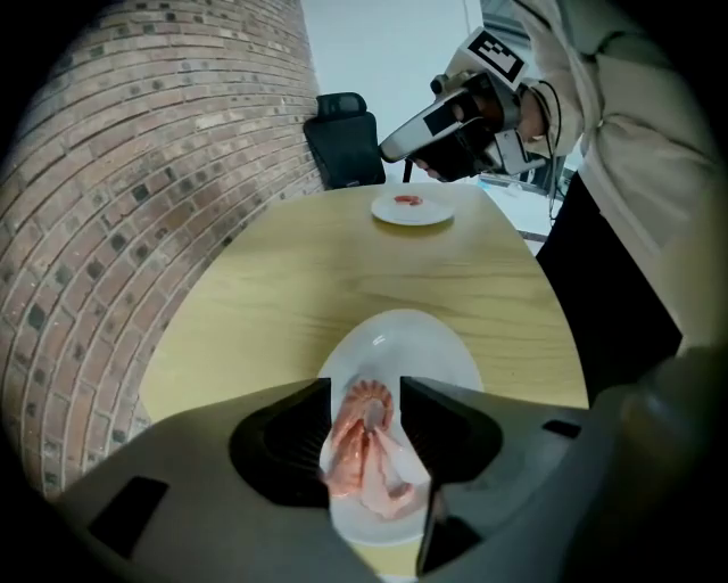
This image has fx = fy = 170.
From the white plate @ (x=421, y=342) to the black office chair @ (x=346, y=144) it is 1.276 m.
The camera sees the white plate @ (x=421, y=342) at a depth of 0.135 m.
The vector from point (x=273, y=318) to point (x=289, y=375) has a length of 0.074 m.
